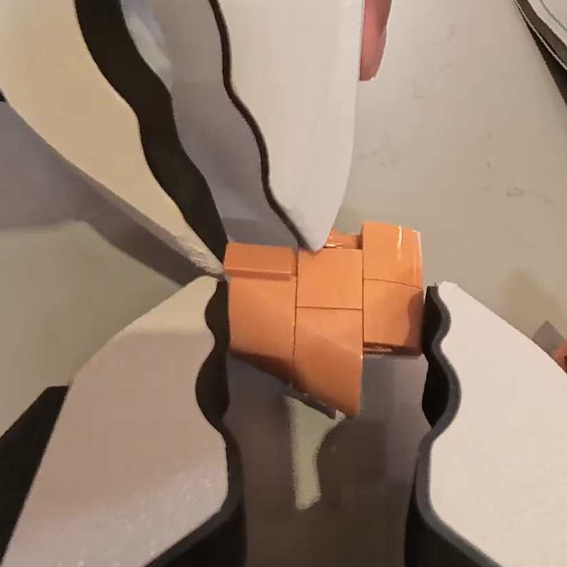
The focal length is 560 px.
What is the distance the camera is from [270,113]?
10.8 centimetres

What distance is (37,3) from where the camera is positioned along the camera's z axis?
4.08 inches

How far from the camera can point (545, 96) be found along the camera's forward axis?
0.216 metres

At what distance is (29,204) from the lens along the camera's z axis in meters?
0.191

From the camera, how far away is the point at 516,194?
195mm

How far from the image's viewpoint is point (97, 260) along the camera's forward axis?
0.182 m

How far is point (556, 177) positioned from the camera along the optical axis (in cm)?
19.9
